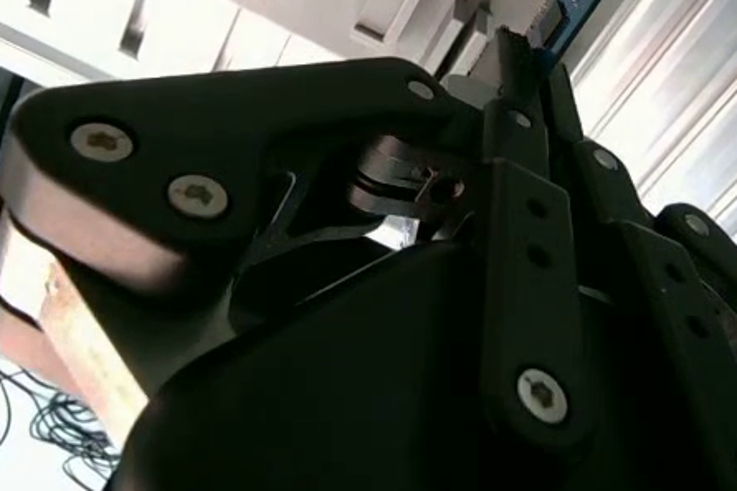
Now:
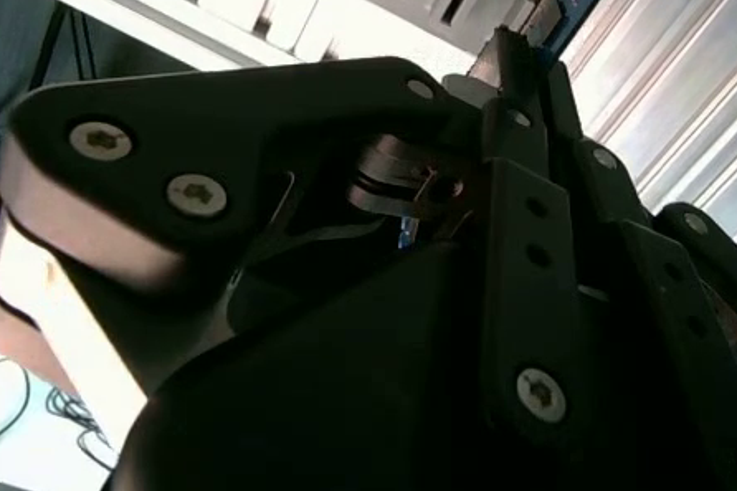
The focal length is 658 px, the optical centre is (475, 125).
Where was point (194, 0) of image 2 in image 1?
[132, 54]
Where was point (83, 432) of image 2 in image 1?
[69, 457]
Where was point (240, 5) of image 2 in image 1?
[189, 58]
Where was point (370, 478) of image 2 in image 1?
on the gripper
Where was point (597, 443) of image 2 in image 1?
on the gripper
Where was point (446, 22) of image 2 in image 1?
hidden
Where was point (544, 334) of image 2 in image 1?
on the gripper
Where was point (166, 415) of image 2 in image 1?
on the gripper
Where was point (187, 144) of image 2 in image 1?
on the gripper
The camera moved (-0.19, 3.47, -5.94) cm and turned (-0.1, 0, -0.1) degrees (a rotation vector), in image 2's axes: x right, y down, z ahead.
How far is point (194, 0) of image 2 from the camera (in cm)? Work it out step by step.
In image 1: (132, 54)
Lens distortion: small
With the camera's turn undone = (132, 54) rotated by (0.1, 0, 0.1) degrees = (132, 52)
Parallax in x = 132 - 194 = -62 px
Pixels from centre = 132 - 475 = -343 px
Depth = (focal length × move right - pixels from centre × move ahead) / parallax = (658 × (-0.19) - (-343) × (-5.94)) / (-62) = (-125.02 - 2037.42) / (-62) = -2162.44 / (-62) = 34.9 cm
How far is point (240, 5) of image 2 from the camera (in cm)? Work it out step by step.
In image 1: (189, 58)
Lens distortion: small
With the camera's turn undone = (189, 58) rotated by (0.1, 0, 0.1) degrees = (189, 56)
Parallax in x = 189 - 240 = -51 px
Pixels from centre = 189 - 475 = -286 px
Depth = (focal length × move right - pixels from centre × move ahead) / parallax = (658 × (-0.19) - (-286) × (-5.94)) / (-51) = (-125.02 - 1698.84) / (-51) = -1823.86 / (-51) = 35.8 cm
